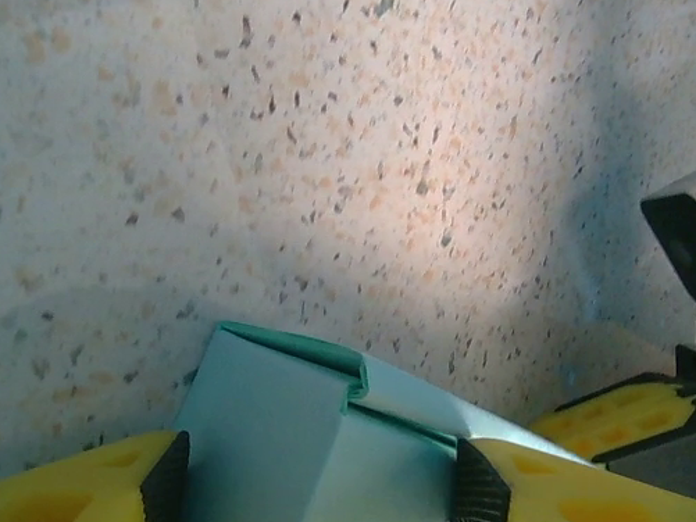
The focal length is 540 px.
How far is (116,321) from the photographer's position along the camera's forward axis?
0.299 ft

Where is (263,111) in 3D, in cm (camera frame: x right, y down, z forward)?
(-1.7, -2.9, 10.6)

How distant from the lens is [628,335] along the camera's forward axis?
0.242 meters

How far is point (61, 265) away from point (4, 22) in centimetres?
3.7

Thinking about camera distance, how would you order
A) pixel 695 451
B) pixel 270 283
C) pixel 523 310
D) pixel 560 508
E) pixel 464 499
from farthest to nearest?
pixel 523 310 → pixel 695 451 → pixel 270 283 → pixel 464 499 → pixel 560 508

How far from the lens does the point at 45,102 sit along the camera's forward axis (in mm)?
80

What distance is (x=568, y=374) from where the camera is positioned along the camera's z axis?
208 millimetres

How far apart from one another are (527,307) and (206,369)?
118mm

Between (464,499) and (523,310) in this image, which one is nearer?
(464,499)

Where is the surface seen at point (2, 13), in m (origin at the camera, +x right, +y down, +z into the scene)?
(-0.050, -0.036, 0.075)

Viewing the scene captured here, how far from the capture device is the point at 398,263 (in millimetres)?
137

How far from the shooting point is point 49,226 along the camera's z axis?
0.082 metres

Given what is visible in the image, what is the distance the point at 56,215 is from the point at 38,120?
0.015m

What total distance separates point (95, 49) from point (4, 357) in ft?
0.166

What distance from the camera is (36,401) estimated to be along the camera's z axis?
0.084 metres

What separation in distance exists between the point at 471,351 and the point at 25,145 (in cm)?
12.8

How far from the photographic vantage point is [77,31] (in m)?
0.082

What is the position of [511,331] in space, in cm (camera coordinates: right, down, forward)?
(5.3, 2.3, 17.7)

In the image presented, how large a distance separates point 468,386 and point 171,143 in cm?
11.4

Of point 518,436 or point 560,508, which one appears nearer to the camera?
point 560,508

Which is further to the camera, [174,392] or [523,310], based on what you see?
[523,310]

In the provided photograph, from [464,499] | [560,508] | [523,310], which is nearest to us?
[560,508]

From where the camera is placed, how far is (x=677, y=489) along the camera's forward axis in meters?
0.149
